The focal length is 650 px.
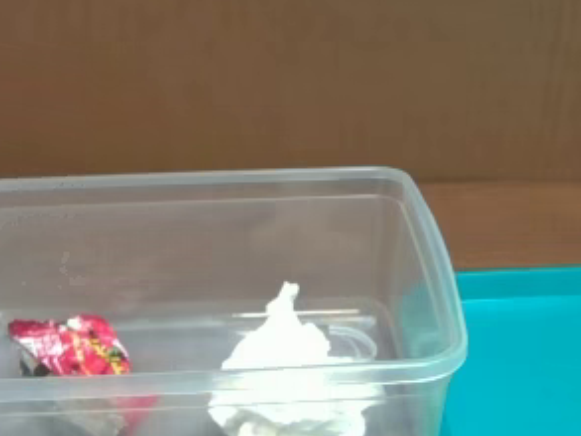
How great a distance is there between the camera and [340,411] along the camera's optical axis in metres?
0.250

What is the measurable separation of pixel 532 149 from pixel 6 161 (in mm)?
513

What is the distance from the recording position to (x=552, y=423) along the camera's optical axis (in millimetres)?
318

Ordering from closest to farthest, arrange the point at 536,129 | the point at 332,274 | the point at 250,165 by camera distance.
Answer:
the point at 332,274 < the point at 536,129 < the point at 250,165

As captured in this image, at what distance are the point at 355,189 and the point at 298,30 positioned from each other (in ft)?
0.825

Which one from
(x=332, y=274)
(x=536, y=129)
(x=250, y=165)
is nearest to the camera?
(x=332, y=274)

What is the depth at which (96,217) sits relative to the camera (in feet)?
1.271

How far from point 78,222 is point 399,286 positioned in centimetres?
19.1

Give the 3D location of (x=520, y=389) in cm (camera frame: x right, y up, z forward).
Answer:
(12.8, -9.5, 34.3)

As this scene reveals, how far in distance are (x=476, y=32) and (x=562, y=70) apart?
0.084 meters

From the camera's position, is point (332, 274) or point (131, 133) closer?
point (332, 274)

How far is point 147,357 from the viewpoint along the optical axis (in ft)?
1.273

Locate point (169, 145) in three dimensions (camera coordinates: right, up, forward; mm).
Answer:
(-114, 68, 634)

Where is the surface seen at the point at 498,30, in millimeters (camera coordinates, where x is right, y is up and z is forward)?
(179, 160, 552)

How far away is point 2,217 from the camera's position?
15.31 inches

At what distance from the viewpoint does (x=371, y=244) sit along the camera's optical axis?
1.258 feet

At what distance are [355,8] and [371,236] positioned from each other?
0.842 feet

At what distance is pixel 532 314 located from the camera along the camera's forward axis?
0.406m

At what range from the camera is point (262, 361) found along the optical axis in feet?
0.981

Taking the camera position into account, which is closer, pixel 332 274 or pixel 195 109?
pixel 332 274

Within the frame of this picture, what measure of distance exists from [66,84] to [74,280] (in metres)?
0.280

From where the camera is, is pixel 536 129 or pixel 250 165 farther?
pixel 250 165

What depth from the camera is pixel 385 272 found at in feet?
1.257
